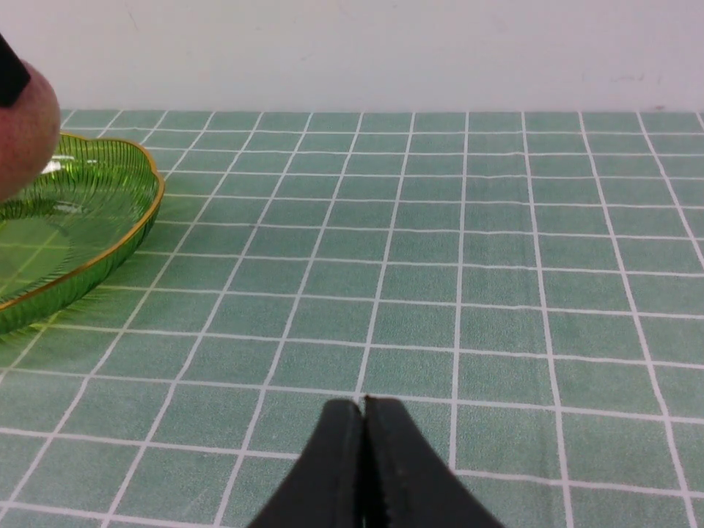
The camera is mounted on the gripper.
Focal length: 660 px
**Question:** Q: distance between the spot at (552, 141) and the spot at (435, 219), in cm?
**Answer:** 16.3 centimetres

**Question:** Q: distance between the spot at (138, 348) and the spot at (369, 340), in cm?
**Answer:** 13.4 centimetres

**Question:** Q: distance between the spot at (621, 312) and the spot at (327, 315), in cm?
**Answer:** 17.2 centimetres

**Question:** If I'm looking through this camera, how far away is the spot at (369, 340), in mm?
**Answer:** 380 millimetres

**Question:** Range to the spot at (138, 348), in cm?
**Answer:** 38.3 centimetres

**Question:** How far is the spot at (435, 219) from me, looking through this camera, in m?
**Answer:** 0.485 metres

